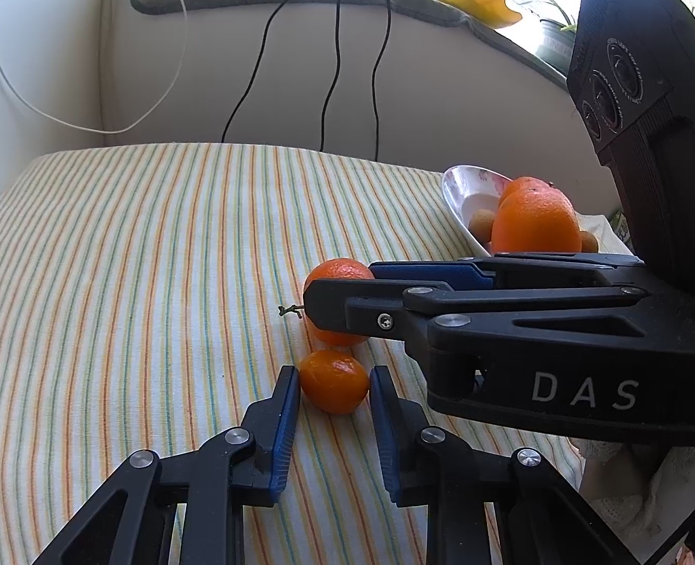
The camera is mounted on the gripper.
Nearer to camera: pixel x=423, y=479, or the small tangerine at x=334, y=382?
A. the small tangerine at x=334, y=382
B. pixel x=423, y=479
B
What's the camera depth reading for the plate at x=461, y=191?
A. 90 mm
B. 55 mm
C. 147 mm
D. 241 mm
D
Range to the big orange at x=537, y=223?
A. 157 mm
B. 73 mm
A
If I'm looking through this camera, how far away is pixel x=89, y=103?
A. 254 mm
B. 118 mm
A
Which is further off, pixel x=339, y=488 or pixel x=293, y=256?
A. pixel x=293, y=256
B. pixel x=339, y=488
A
Estimate the true distance between the plate at x=461, y=191 and the big orange at x=537, y=223.
A. 93 mm
B. 159 mm
A
camera to pixel x=313, y=542 distance pls
A. 17 mm
B. 38 mm
C. 84 mm
C
From where this photo was taken, how far away is pixel x=528, y=123?
A. 3971 mm
B. 446 mm
C. 1916 mm
D. 924 mm
B
